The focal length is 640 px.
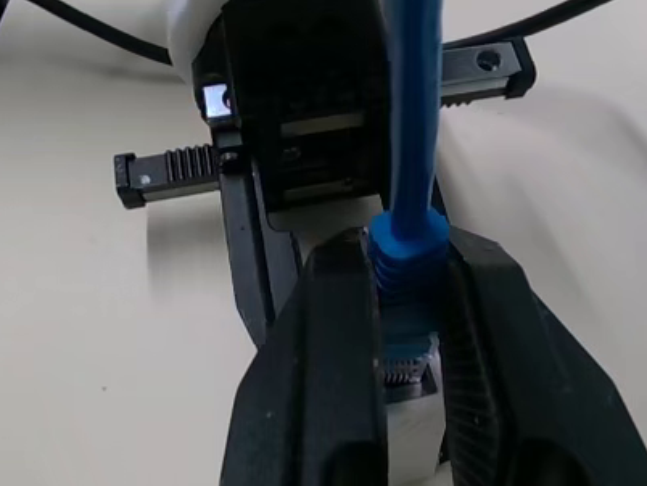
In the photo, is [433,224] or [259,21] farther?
[259,21]

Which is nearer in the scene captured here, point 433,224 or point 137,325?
point 433,224

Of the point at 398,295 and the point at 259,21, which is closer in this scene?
the point at 398,295

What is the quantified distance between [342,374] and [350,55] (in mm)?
89

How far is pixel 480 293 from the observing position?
7.3 centimetres

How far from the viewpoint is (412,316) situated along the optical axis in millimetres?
89

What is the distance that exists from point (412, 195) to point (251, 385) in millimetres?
29

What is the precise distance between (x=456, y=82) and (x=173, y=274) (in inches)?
3.54

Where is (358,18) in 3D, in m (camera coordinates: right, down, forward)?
(0.008, -0.050, 0.137)

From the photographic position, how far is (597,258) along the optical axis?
175 millimetres

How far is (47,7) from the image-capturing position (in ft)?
0.735

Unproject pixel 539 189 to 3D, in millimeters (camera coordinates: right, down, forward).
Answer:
(66, -16, 190)

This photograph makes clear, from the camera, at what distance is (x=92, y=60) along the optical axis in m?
0.229

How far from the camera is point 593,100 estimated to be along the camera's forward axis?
0.214 meters

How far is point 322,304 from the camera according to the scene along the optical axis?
73mm

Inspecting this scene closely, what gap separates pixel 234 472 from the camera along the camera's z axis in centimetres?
6.2

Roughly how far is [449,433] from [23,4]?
249 mm

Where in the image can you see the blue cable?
(411, 29)
